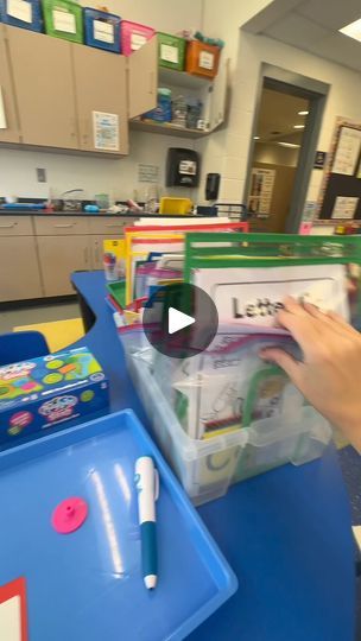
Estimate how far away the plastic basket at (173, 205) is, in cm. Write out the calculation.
Edges: (158, 205), (193, 207)
Physical size across the view ≈ 32.1 cm
Apparent size = sqrt((193 - 158)^2 + (207 - 205)^2) = 35 px
Focal length ≈ 290 px
Distance from the camera = focal length * physical size / apparent size = 290 * 32.1 / 35 = 266.0 cm
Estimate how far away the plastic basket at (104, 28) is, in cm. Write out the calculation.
Edges: (84, 8), (120, 53)
Physical size across the view ≈ 44.4 cm
Apparent size = sqrt((120 - 84)^2 + (53 - 8)^2) = 58 px
Distance from the camera = focal length * physical size / apparent size = 290 * 44.4 / 58 = 222.0 cm
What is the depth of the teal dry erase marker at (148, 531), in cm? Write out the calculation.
Edges: (145, 456), (155, 587)
Physical size across the view ≈ 14.4 cm
Apparent size = sqrt((155 - 145)^2 + (587 - 456)^2) = 131 px
Distance from the camera = focal length * physical size / apparent size = 290 * 14.4 / 131 = 31.9 cm
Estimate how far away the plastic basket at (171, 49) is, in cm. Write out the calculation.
Edges: (171, 35), (171, 68)
Physical size across the view ≈ 28.2 cm
Apparent size = 68 - 35 = 33 px
Distance from the camera = focal length * physical size / apparent size = 290 * 28.2 / 33 = 247.8 cm
